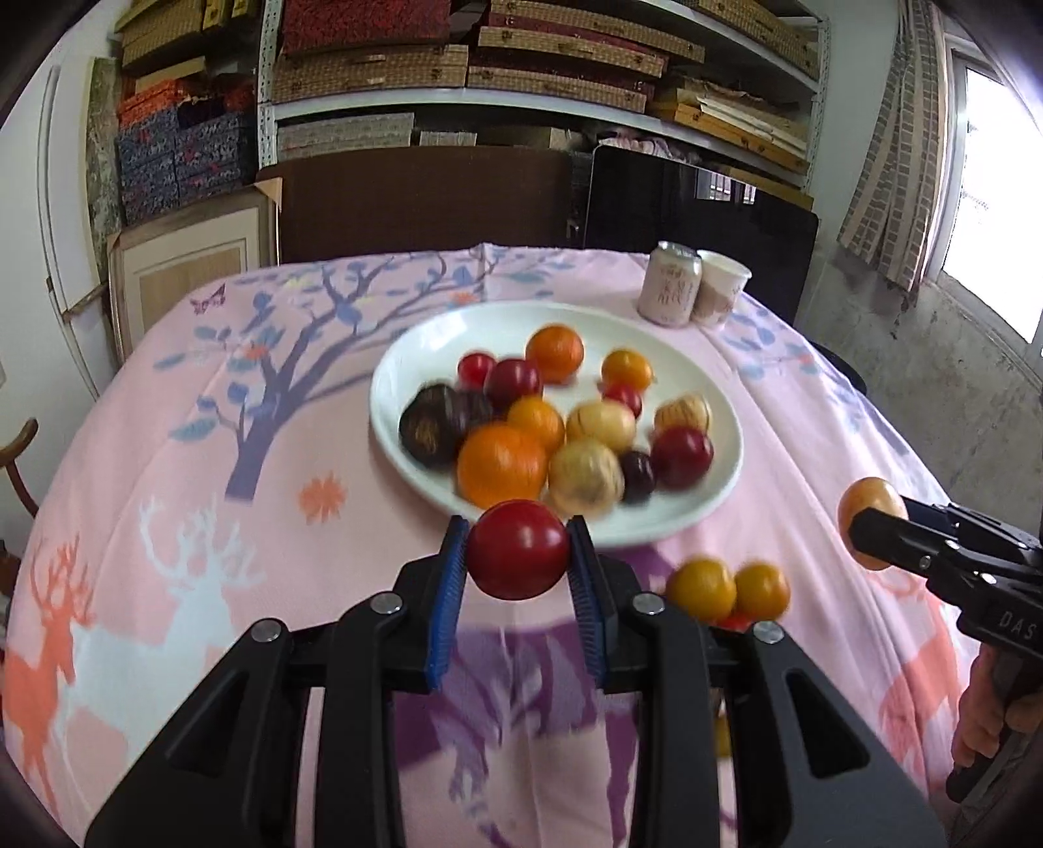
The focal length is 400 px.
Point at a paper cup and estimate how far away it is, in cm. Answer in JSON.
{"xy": [722, 287], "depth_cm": 40.8}
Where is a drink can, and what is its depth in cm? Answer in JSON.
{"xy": [670, 284], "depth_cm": 40.5}
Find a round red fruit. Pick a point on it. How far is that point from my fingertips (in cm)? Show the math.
Where the fingertips would meet: pixel (514, 534), depth ≈ 13.1 cm
Round red fruit: pixel (519, 558), depth ≈ 10.6 cm
Ahead = object depth − fingertip depth = 10.6 − 13.1 = -2.5 cm
Right of the fingertips ≈ 0.1 cm
Down from the fingertips ≈ 0.0 cm
Total distance = √(ahead² + right² + down²) = √((-2.5)² + 0.1² + 0.0²) = 2.5 cm
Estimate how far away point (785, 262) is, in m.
1.16
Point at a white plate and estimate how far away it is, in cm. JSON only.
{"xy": [398, 366], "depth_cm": 27.2}
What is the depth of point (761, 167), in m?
1.03
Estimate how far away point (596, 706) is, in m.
0.15
